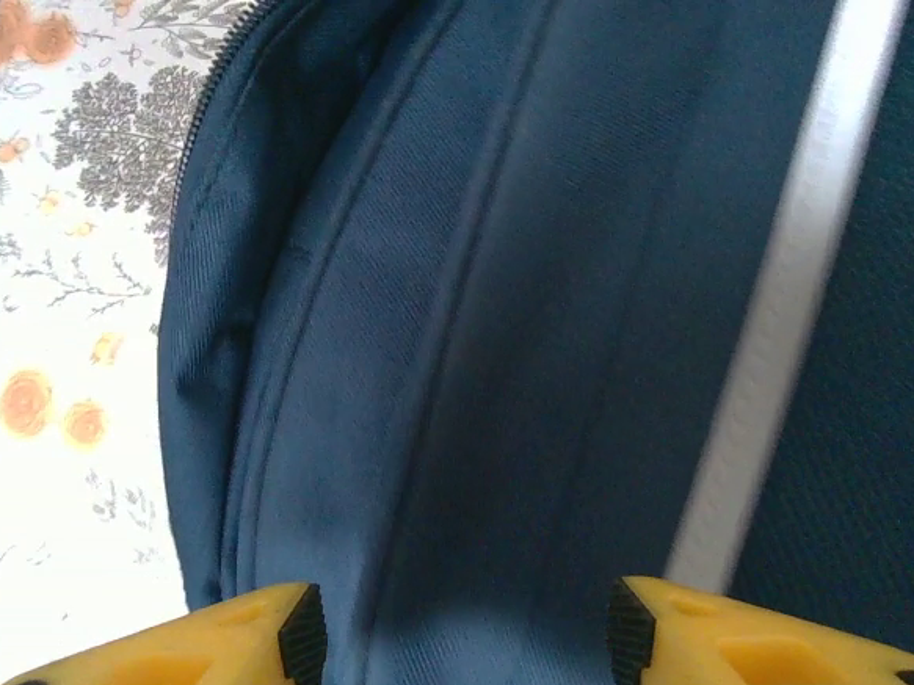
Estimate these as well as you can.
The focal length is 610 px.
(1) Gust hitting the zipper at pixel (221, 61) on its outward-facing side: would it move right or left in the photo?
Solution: Right
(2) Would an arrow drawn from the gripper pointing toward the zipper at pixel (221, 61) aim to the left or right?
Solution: Left
